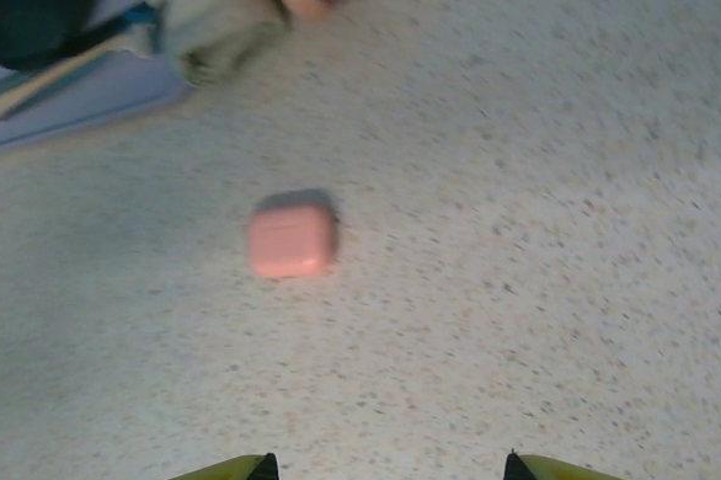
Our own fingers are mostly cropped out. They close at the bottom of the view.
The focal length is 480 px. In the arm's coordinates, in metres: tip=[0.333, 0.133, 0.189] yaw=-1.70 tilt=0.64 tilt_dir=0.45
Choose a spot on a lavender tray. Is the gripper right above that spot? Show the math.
Lavender tray: at (128, 85)
Going straight down, the gripper lands at: (514, 382)
Offset right in the image ≈ -0.281 m
Offset up in the image ≈ 0.219 m
Image right, in the arm's axes = (cos(yaw), sin(yaw)) = (cos(-1.70), sin(-1.70)) = (-0.129, -0.992)
Image up, in the arm's axes = (-sin(yaw), cos(yaw)) = (0.992, -0.129)
Move = offset right · image right + offset up · image up = -0.281 · (-0.129, -0.992) + 0.219 · (0.992, -0.129) = (0.253, 0.251) m
New position = tip + move = (0.333, 0.133) + (0.253, 0.251) = (0.586, 0.384) m
Distance to move = √(0.253² + 0.251²) = 0.356 m
Lined up (within 0.02 m)? 0.356 ≥ 0.02, so no
